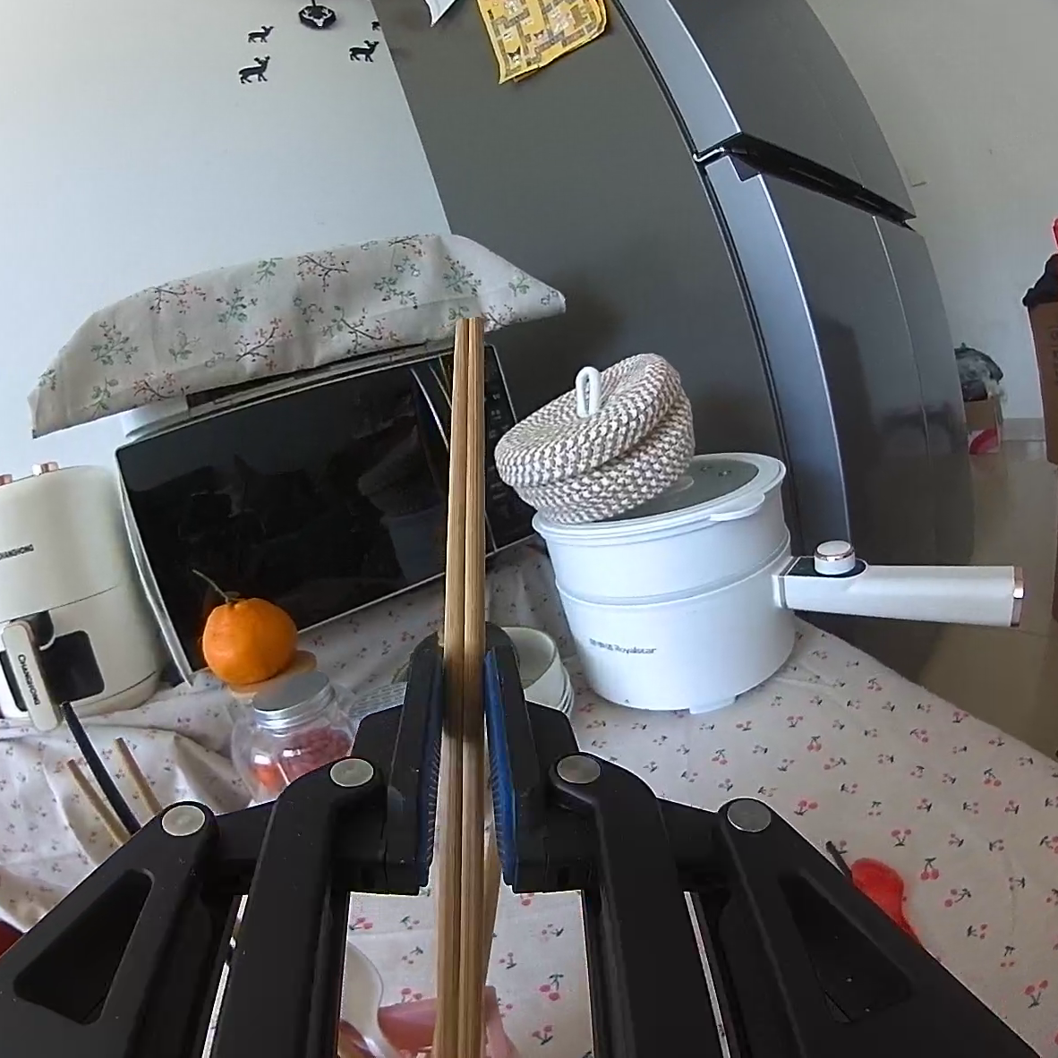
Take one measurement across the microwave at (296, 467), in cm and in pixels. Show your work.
Actual size: about 26.2 cm
Edges: (261, 380), (354, 609)
Size in the image = sqrt((354 - 261)^2 + (609 - 380)^2) = 247 px
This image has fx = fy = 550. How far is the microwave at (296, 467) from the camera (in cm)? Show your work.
Depth = focal length * actual size / size in the image = 550 * 26.2 / 247 = 58.3 cm
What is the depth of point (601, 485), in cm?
39.2
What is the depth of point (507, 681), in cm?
10.9
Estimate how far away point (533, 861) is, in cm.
6.4
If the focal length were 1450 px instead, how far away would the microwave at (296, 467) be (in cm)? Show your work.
Depth = focal length * actual size / size in the image = 1450 * 26.2 / 247 = 153.8 cm
